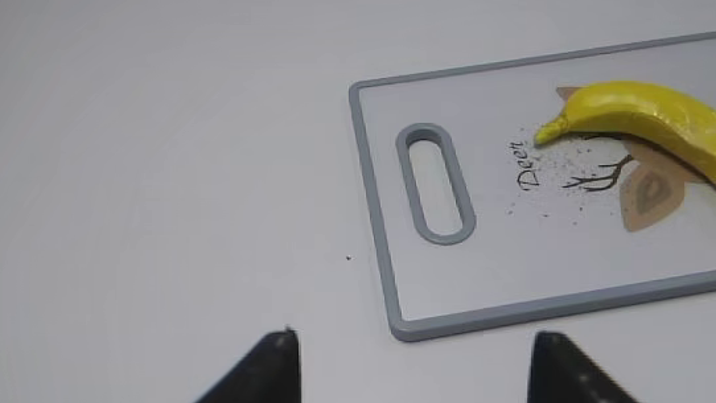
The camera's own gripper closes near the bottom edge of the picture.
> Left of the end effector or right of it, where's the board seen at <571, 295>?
right
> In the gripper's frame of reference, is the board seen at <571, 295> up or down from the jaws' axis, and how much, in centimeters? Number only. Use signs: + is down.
10.2
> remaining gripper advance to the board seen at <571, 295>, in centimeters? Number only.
22.6
